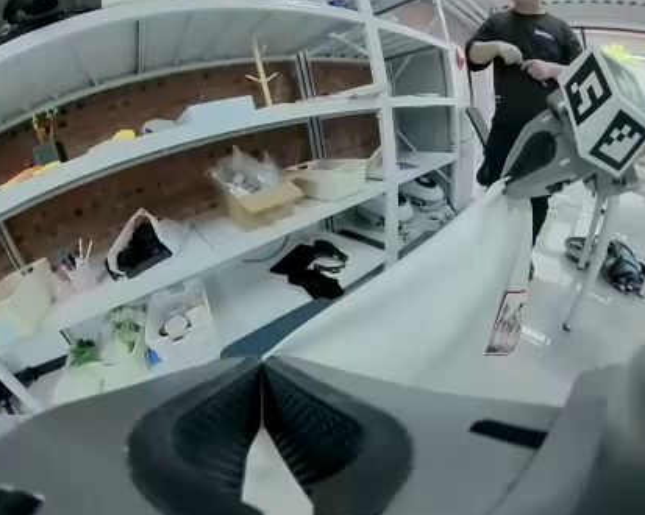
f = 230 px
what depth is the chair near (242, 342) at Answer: Roughly 63.4 cm.
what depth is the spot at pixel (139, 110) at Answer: Roughly 82.6 cm.
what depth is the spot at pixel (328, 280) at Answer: Roughly 124.4 cm.
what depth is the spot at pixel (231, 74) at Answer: Roughly 107.7 cm.
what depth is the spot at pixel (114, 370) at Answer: Roughly 65.8 cm.
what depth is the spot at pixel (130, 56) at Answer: Roughly 55.3 cm.
